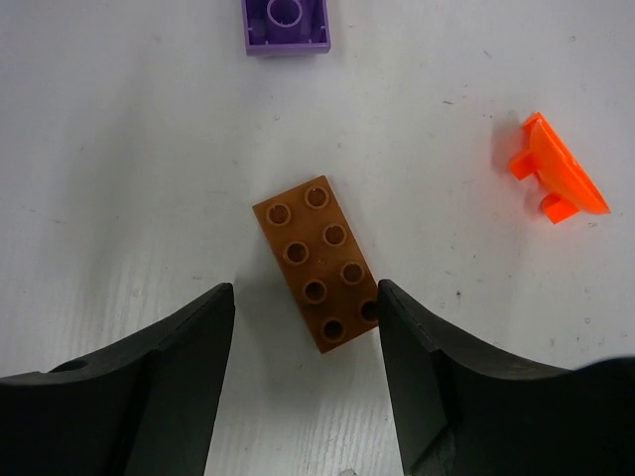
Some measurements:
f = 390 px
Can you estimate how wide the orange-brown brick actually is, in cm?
3.0 cm.
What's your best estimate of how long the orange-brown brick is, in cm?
6.2 cm.
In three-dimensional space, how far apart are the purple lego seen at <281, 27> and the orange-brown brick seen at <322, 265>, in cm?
9.1 cm.
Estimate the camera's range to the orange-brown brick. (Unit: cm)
15.2 cm.
